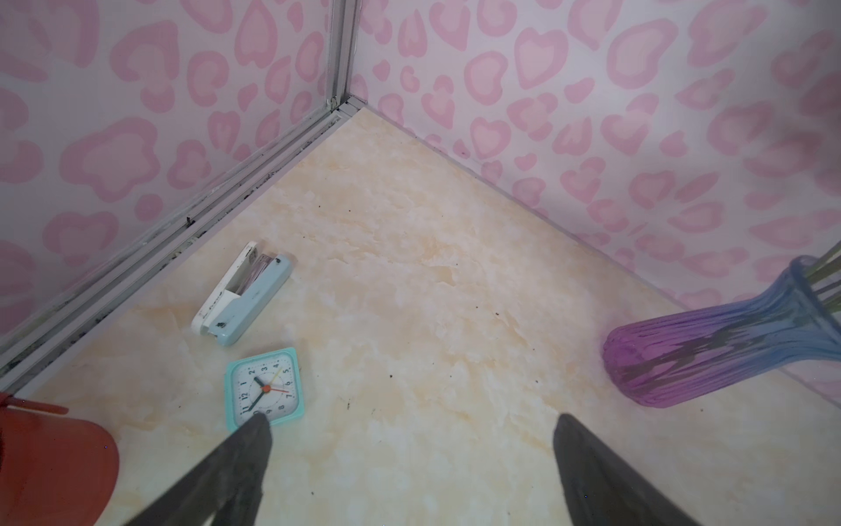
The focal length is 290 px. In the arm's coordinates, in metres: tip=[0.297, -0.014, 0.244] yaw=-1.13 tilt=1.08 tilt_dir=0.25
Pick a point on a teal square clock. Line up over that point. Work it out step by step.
Teal square clock: at (264, 389)
Spot straight below the gripper: (323, 460)
Offset right in the image ≈ -0.062 m
Offset up in the image ≈ 0.049 m
Image right, in the arm's axes = (cos(yaw), sin(yaw)) = (cos(-1.13), sin(-1.13)) = (0.427, -0.904)
Image up, in the arm's axes = (-sin(yaw), cos(yaw)) = (0.904, 0.427)
Move = offset right · image right + offset up · image up = -0.062 · (0.427, -0.904) + 0.049 · (0.904, 0.427) = (0.018, 0.077) m
New position = tip + move = (0.297, -0.014) + (0.018, 0.077) = (0.315, 0.063) m
Distance to move = √(0.018² + 0.077²) = 0.079 m
Lined up already (within 0.02 m)? 0.079 ≥ 0.02, so no
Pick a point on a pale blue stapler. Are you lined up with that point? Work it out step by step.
Pale blue stapler: at (243, 294)
Spot straight below the gripper: (323, 460)
Offset right in the image ≈ -0.101 m
Offset up in the image ≈ 0.131 m
Image right, in the arm's axes = (cos(yaw), sin(yaw)) = (cos(-1.13), sin(-1.13)) = (0.427, -0.904)
Image up, in the arm's axes = (-sin(yaw), cos(yaw)) = (0.904, 0.427)
Move = offset right · image right + offset up · image up = -0.101 · (0.427, -0.904) + 0.131 · (0.904, 0.427) = (0.075, 0.147) m
New position = tip + move = (0.297, -0.014) + (0.075, 0.147) = (0.372, 0.133) m
Distance to move = √(0.075² + 0.147²) = 0.165 m
Lined up (within 0.02 m)? 0.165 ≥ 0.02, so no
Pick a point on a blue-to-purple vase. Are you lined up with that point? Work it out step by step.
Blue-to-purple vase: at (710, 351)
Spot straight below the gripper: (323, 460)
Offset right in the image ≈ 0.396 m
Offset up in the image ≈ 0.094 m
Image right, in the arm's axes = (cos(yaw), sin(yaw)) = (cos(-1.13), sin(-1.13)) = (0.427, -0.904)
Image up, in the arm's axes = (-sin(yaw), cos(yaw)) = (0.904, 0.427)
Move = offset right · image right + offset up · image up = 0.396 · (0.427, -0.904) + 0.094 · (0.904, 0.427) = (0.254, -0.318) m
New position = tip + move = (0.297, -0.014) + (0.254, -0.318) = (0.551, -0.332) m
Distance to move = √(0.254² + (-0.318)²) = 0.407 m
Lined up (within 0.02 m)? 0.407 ≥ 0.02, so no
